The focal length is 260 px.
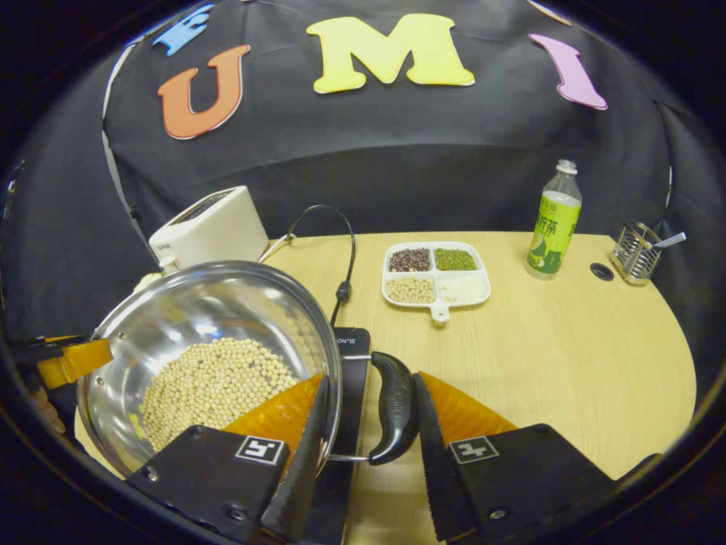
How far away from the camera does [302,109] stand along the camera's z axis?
464 mm

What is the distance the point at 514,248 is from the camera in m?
0.428

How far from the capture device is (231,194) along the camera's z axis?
0.398 meters

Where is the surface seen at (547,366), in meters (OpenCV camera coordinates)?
(0.218, 0.124, 0.225)

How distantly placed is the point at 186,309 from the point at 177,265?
134 millimetres

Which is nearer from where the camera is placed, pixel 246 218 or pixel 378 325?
pixel 378 325

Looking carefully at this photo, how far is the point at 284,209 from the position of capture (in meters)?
0.619

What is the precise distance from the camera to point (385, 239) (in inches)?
19.96

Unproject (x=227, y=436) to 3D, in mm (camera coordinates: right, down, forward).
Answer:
(-49, 66, 63)

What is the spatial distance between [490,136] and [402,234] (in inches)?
13.26

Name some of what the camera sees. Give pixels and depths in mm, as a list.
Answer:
- tabletop (555, 360): 228 mm
- induction cooktop (352, 395): 189 mm

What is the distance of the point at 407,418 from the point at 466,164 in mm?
573

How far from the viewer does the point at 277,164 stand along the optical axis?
545 millimetres

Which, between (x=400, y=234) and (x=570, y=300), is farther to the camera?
(x=400, y=234)

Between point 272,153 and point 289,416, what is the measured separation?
0.618 m

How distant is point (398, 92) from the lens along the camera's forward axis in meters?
0.426

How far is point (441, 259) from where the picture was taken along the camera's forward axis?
0.406 meters

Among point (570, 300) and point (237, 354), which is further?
point (570, 300)
